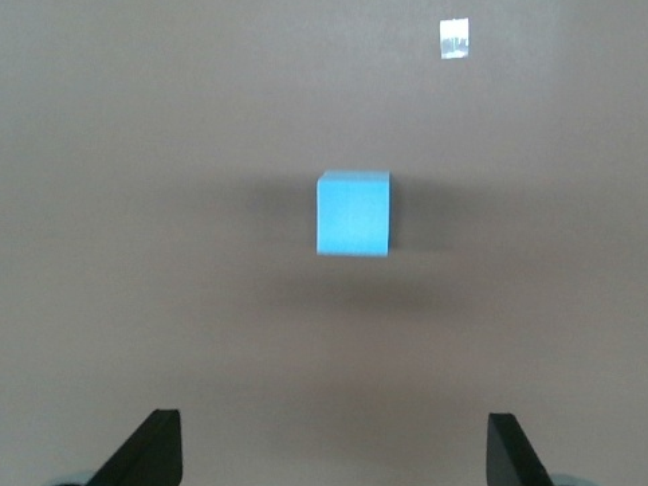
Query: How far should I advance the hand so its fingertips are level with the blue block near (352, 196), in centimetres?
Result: 26.6 cm.
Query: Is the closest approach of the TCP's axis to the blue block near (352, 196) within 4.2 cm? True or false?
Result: False.
